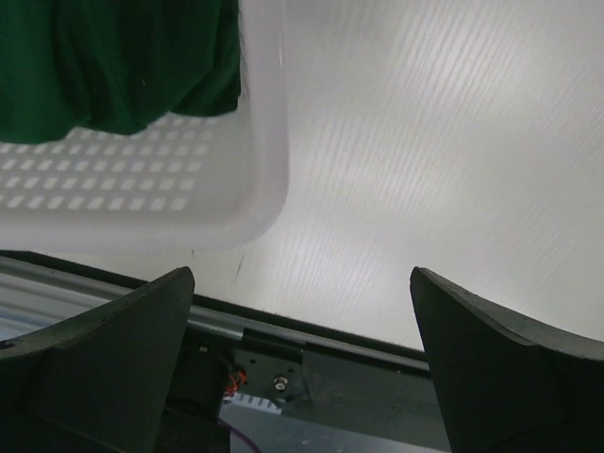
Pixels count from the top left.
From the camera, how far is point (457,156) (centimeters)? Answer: ~23.9 cm
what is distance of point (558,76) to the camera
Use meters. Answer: ~0.206 m
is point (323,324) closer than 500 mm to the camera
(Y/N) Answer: Y
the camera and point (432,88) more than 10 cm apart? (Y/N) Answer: Y
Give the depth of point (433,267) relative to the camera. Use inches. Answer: ~11.6 in
